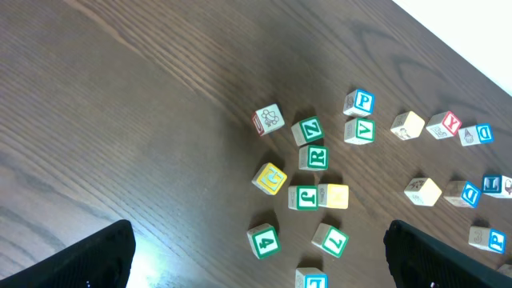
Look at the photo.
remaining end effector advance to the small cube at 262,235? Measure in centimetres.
16.0 centimeters.
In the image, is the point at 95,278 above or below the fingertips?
Below.
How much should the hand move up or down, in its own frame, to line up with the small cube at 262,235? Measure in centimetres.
Down 16.2 centimeters.
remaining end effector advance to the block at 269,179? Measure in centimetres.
19.9 centimeters.
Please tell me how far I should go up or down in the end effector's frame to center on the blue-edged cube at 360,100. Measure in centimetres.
Down 3.4 centimeters.
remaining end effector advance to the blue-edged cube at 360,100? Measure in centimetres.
28.9 centimeters.
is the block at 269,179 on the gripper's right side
Yes.
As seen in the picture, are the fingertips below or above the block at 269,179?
Below.
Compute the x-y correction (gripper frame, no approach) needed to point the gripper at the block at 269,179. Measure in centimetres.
Right 1.4 centimeters, then down 10.9 centimeters.
